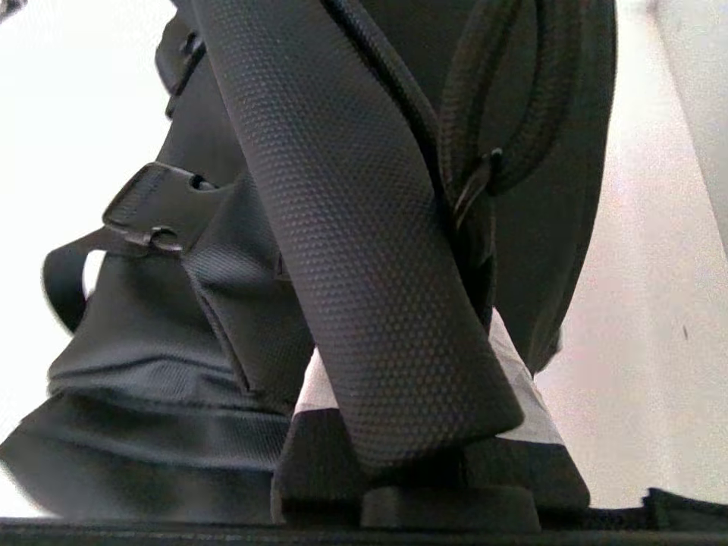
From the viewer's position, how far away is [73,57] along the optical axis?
1.375 feet

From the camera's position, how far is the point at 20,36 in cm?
44.6

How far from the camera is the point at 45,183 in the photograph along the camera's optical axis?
335 mm

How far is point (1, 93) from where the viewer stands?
397 millimetres

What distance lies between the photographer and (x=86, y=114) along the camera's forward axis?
0.37 meters

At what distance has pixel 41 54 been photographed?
0.42 m

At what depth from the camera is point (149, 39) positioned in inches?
16.90

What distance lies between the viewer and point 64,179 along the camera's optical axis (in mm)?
335

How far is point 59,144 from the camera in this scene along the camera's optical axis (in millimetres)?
356

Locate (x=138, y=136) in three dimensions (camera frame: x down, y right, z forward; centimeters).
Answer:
(-10.0, -16.5, 35.5)
